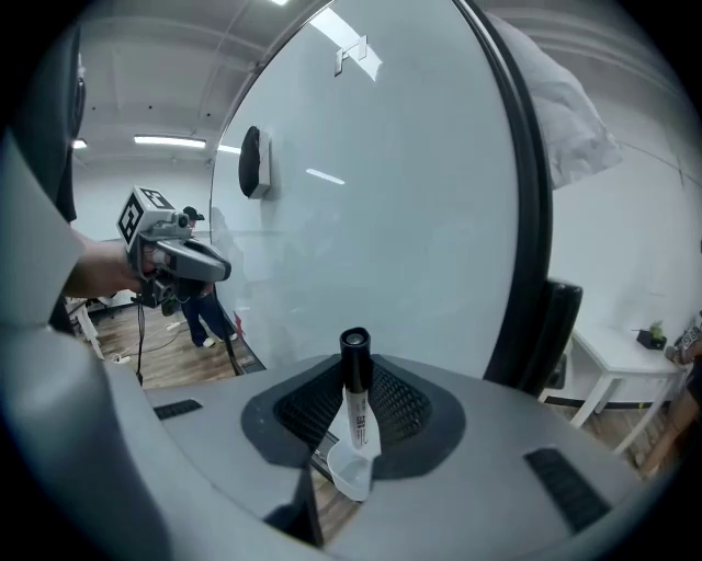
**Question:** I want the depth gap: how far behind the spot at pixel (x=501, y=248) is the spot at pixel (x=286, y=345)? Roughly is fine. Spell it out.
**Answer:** nineteen centimetres

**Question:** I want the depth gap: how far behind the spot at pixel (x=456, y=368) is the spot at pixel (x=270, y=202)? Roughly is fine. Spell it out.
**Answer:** thirteen centimetres

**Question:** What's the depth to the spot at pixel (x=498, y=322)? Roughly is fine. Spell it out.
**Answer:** eight centimetres

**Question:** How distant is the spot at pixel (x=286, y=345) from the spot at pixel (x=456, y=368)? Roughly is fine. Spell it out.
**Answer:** twenty-six centimetres

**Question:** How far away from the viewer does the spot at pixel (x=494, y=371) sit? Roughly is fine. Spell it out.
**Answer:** eight centimetres

